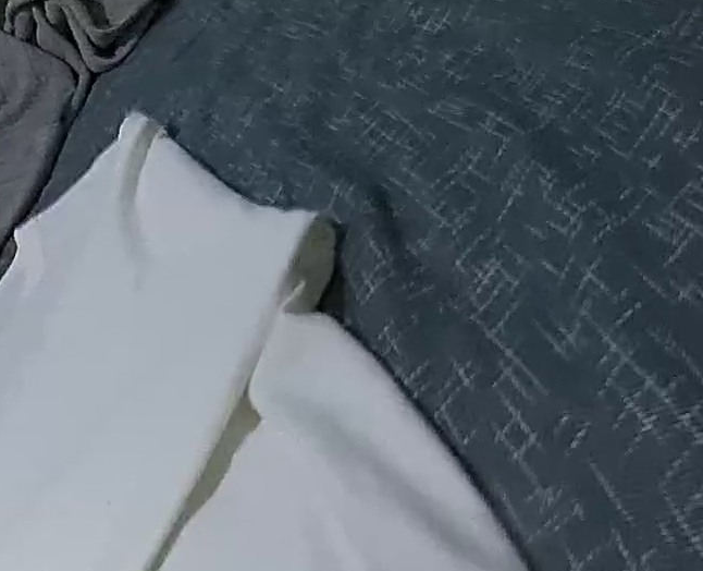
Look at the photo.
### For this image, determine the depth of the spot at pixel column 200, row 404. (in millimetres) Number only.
204

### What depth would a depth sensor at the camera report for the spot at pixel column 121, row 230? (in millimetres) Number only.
317

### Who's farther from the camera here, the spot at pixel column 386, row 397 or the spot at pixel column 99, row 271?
spot at pixel column 99, row 271

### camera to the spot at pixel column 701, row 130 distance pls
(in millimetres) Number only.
146

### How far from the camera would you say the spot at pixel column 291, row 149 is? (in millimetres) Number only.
265

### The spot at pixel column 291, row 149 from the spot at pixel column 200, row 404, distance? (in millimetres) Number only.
113

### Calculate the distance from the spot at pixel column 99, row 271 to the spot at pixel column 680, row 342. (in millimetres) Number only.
265

